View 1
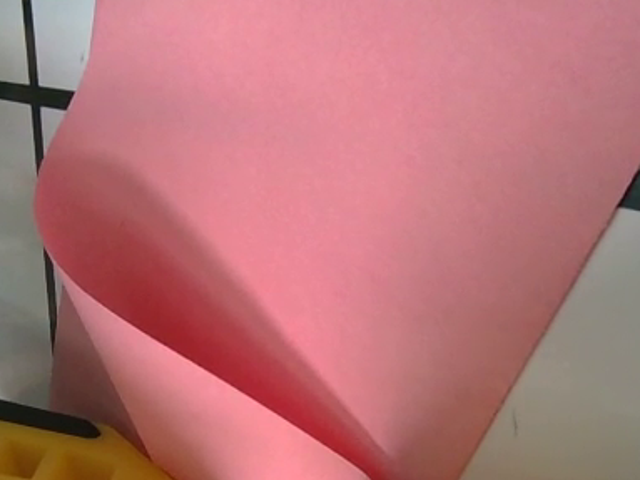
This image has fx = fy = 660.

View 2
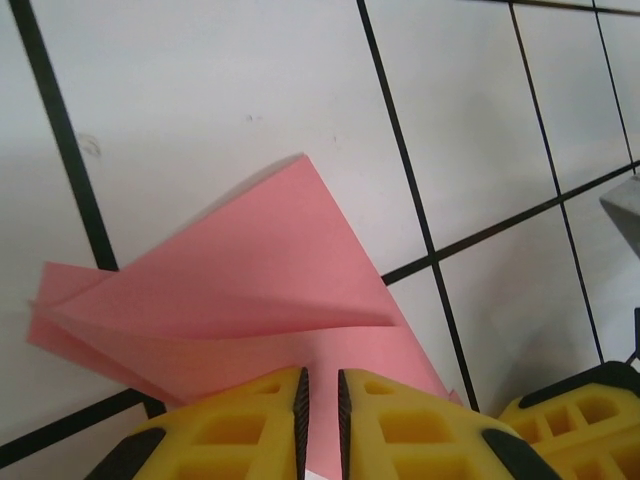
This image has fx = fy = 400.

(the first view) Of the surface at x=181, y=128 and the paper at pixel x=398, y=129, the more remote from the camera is the surface at x=181, y=128.
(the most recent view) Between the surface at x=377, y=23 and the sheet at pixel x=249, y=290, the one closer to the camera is the sheet at pixel x=249, y=290.
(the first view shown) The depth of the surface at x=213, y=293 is 0.113 m.
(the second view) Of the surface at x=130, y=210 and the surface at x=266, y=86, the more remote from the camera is the surface at x=266, y=86.
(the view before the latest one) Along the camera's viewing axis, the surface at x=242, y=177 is 0.104 m out.
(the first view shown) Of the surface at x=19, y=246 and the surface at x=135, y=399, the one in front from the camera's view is the surface at x=135, y=399.
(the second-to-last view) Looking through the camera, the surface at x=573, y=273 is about 0.070 m away.
